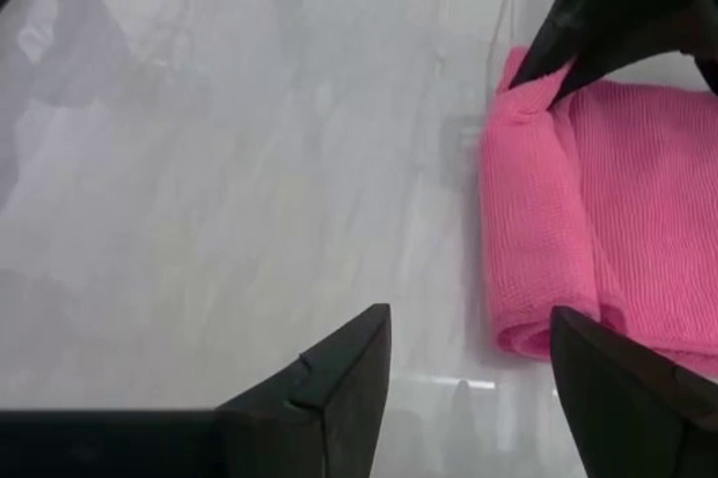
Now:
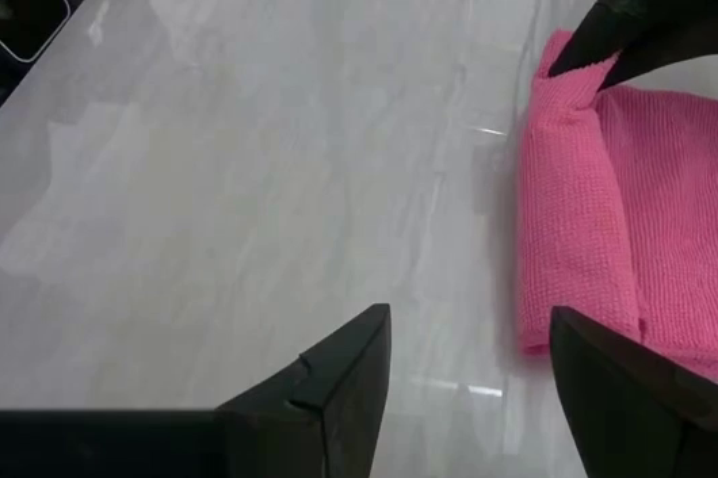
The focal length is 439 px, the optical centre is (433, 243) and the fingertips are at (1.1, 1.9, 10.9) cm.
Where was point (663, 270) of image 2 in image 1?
[643, 265]
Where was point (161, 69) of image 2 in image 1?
[118, 70]
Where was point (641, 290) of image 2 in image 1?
[621, 285]
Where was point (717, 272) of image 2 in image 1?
[699, 266]
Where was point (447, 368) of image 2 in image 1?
[431, 363]
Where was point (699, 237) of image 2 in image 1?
[681, 232]
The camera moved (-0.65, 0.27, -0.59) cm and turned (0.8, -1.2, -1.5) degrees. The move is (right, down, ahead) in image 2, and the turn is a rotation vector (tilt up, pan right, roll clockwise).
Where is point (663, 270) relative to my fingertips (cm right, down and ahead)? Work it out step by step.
Same point in image 1: (643, 265)
Lens distortion: small
With the camera's turn undone = (643, 265) rotated by (-0.8, 1.2, 1.5) degrees = (654, 277)
Shift in x = 654 - 663 = -9 px, too small to triangulate
Depth ≈ 18.5 cm
Right of the camera = (x - centre x) * depth / focal length = (663 - 433) * 18.5 / 439 = 9.7 cm
Down from the camera = (y - centre y) * depth / focal length = (270 - 243) * 18.5 / 439 = 1.1 cm
From the fingertips = (right, down, depth) - fingertips = (9.7, 1.1, 18.5) - (1.1, 1.9, 10.9) = (8.6, -0.8, 7.6) cm
Between the fingers? no
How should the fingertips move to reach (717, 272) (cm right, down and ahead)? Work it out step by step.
Same point in image 1: (699, 266)
Lens distortion: small
With the camera's turn undone = (699, 266) rotated by (-0.8, 1.2, 1.5) degrees = (711, 280)
Shift in y = 280 - 272 = 8 px, too small to triangulate
Depth ≈ 18.7 cm
Right of the camera = (x - centre x) * depth / focal length = (717 - 433) * 18.7 / 439 = 12.1 cm
Down from the camera = (y - centre y) * depth / focal length = (272 - 243) * 18.7 / 439 = 1.2 cm
From the fingertips = (right, down, depth) - fingertips = (12.1, 1.2, 18.7) - (1.1, 1.9, 10.9) = (11.0, -0.7, 7.8) cm
Between the fingers? no
